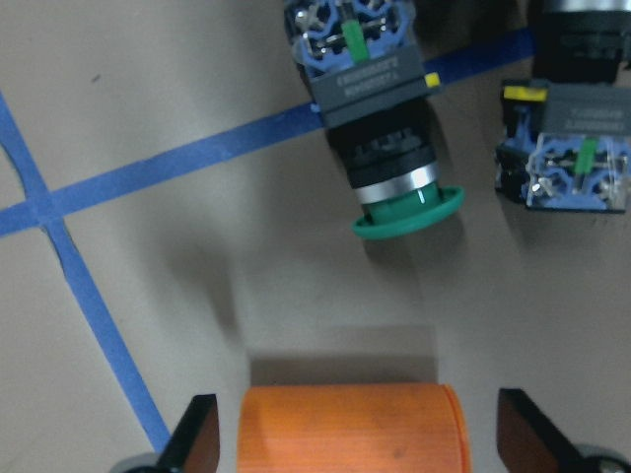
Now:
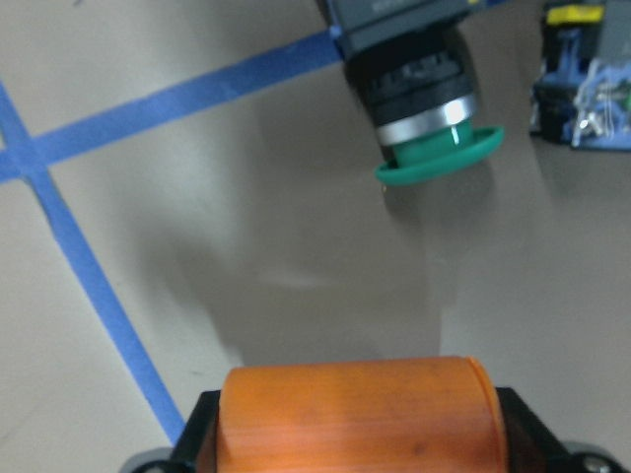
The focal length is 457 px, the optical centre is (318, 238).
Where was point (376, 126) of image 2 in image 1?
[352, 188]
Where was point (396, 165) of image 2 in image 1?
[371, 221]
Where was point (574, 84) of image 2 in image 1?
[526, 152]
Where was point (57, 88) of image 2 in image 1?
[74, 149]
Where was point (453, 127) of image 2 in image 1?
[418, 190]
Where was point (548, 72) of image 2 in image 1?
[508, 137]
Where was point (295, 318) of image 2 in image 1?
[283, 355]
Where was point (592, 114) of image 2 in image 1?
[542, 179]
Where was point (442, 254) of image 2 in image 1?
[418, 298]
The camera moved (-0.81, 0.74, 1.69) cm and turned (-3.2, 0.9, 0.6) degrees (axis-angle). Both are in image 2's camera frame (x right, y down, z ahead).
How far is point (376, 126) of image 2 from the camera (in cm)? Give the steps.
Same point in image 1: (352, 188)
Lens distortion: small
Corrected for the turn = (352, 188) rotated by (3.2, -0.9, -0.6) degrees = (344, 162)
Disparity in y = 162 − 126 = 36 px
Pixels from centre = 162 − 238 = -76 px
Depth = (focal length × move down − pixels from centre × move ahead) ÷ disparity = (457 × 0.74 − (-76) × 1.69) ÷ 36 = (338.18 − (-128.44)) ÷ 36 = 466.62 ÷ 36 = 13.0 cm
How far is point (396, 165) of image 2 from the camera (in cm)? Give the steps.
Same point in image 1: (371, 221)
Lens distortion: small
Corrected for the turn = (371, 221) rotated by (3.2, -0.9, -0.6) degrees = (364, 195)
Disparity in x = 364 − 396 = -32 px
Pixels from centre = 364 − 318 = 46 px
Depth = (focal length × move right − pixels from centre × move ahead) ÷ disparity = (457 × (-0.81) − 46 × 1.69) ÷ (-32) = (-370.17 − 77.74) ÷ (-32) = -447.91 ÷ (-32) = 14.0 cm
